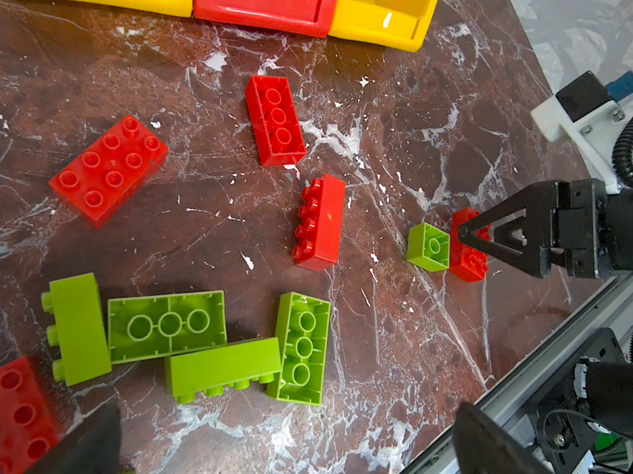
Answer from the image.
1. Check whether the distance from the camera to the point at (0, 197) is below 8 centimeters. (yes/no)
No
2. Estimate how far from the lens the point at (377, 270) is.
30.3 centimeters
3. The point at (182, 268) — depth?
21.8 centimeters
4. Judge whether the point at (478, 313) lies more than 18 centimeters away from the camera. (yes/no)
Yes
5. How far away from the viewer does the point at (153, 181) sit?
22.2 centimeters
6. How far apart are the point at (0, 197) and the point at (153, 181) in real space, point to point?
8.3 centimeters
